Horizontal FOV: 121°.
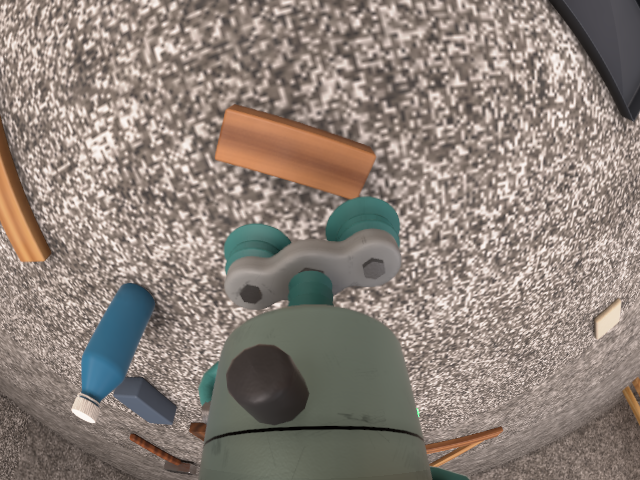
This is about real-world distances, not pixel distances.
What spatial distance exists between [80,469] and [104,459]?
7.88 inches

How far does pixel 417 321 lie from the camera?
0.437m

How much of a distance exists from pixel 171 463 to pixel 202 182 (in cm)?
126.8

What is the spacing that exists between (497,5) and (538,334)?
0.595m

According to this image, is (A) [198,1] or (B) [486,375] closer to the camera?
(A) [198,1]

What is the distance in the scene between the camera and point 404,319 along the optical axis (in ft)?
1.418

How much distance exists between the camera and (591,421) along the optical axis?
1.424 m

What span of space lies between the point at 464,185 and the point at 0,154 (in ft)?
1.936

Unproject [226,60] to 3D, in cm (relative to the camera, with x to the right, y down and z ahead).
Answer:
(-8.5, -16.2, 23.3)

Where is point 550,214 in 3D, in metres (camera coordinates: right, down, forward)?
(0.320, -0.035, 0.336)

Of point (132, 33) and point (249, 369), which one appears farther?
point (132, 33)

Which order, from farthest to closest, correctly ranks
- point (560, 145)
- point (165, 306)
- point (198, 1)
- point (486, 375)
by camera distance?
point (486, 375)
point (165, 306)
point (560, 145)
point (198, 1)

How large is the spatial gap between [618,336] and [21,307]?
1.609 metres

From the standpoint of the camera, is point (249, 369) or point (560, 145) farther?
point (560, 145)

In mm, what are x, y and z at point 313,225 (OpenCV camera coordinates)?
(-7, -16, 335)

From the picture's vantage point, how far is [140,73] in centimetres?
22.9

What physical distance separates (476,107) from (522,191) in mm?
131

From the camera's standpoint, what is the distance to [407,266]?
0.374m

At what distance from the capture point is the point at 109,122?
0.252 m

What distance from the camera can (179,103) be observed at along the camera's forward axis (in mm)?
251

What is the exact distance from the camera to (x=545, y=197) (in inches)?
12.66

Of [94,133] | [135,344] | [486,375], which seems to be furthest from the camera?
[486,375]

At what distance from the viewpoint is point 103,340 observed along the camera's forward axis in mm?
286
